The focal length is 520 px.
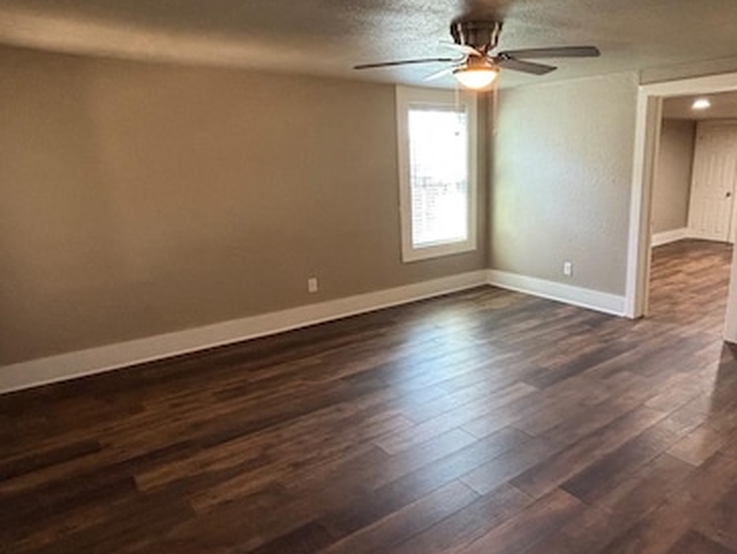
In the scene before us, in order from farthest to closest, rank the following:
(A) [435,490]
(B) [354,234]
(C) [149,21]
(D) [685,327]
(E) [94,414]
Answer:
(B) [354,234] > (D) [685,327] > (E) [94,414] > (C) [149,21] > (A) [435,490]

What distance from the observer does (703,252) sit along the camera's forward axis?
278 inches

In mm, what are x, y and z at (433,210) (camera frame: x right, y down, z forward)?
(753, -721, 5570)

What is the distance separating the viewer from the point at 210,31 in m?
3.06

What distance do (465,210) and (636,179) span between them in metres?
1.91

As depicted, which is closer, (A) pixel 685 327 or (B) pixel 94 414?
(B) pixel 94 414

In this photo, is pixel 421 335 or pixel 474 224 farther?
pixel 474 224

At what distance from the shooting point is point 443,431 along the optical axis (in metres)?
2.88

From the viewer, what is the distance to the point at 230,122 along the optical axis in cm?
432

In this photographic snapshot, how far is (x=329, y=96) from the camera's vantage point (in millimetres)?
4700

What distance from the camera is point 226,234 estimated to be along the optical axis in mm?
4475

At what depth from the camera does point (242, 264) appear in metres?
4.59

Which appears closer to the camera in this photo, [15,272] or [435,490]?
[435,490]

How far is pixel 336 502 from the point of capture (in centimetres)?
237

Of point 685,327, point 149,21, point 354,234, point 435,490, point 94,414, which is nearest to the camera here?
point 435,490

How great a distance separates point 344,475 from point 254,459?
0.50 meters

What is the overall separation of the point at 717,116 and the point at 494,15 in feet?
22.2

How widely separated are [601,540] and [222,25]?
3.08 m

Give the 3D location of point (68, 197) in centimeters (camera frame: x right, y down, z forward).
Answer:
(-199, -54, 389)

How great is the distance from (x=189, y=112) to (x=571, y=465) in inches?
142

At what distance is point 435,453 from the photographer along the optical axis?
8.77 feet

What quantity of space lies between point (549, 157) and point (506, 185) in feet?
2.13

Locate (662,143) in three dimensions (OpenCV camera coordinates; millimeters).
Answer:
(4537, -2048, 7403)
